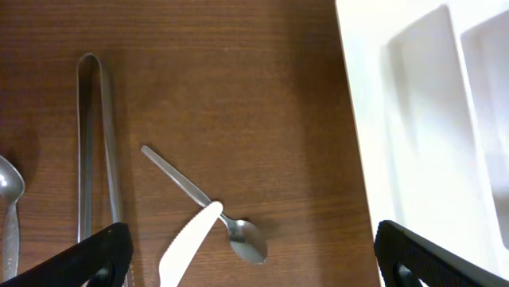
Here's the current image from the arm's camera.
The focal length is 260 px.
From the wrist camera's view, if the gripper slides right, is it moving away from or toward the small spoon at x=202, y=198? away from
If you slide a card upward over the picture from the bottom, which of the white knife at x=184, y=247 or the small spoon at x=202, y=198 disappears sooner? the white knife
